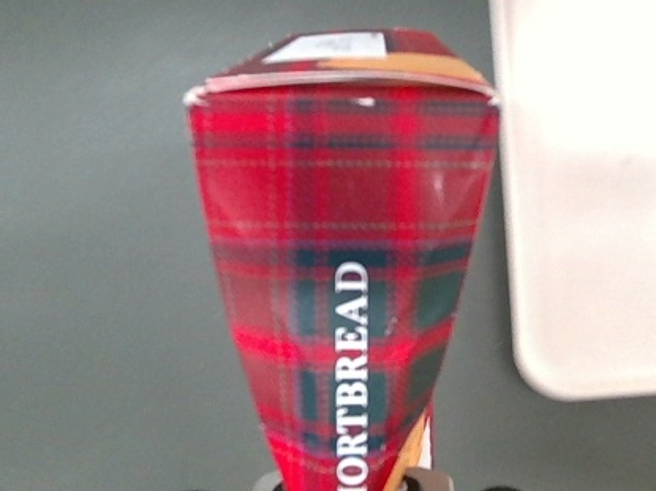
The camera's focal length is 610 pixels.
### depth from camera for the box at <343, 264>
Give it in mm.
The picture puts the box at <343, 264> at a depth of 79 millimetres.

### I'd like the distance from the camera to point <283, 231>. Give it in mm.
Looking through the camera, point <283, 231> is about 79 millimetres away.

### What's the distance between the box at <343, 264> and point <290, 326>? Give it in mm.
The box at <343, 264> and point <290, 326> are 12 millimetres apart.

